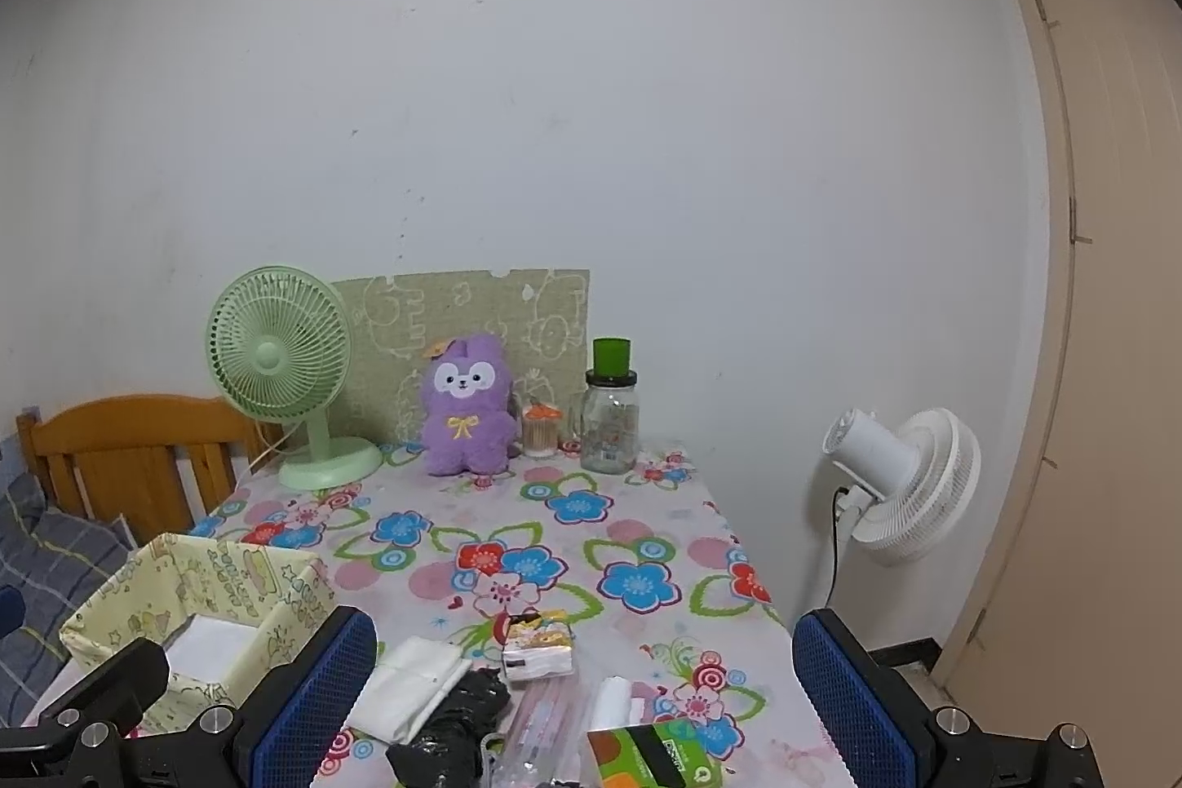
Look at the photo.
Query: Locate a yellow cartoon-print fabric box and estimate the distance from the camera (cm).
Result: (204, 619), 36 cm
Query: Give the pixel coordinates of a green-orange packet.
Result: (652, 757)
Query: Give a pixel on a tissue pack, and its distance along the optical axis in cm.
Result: (537, 648), 34 cm
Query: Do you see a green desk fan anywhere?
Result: Yes.
